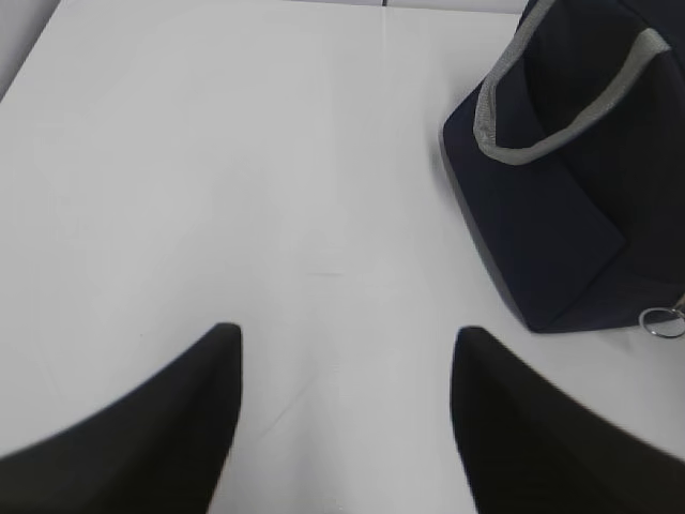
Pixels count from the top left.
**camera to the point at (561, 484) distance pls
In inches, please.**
Approximately 2.7 in.

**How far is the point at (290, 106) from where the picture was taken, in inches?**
The depth is 18.3 in.

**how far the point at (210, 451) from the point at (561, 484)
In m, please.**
Best guess: 0.060 m.

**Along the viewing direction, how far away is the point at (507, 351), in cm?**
The depth is 10.4 cm.

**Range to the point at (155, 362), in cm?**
I'd estimate 31.3 cm.

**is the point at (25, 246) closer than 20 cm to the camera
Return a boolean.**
false

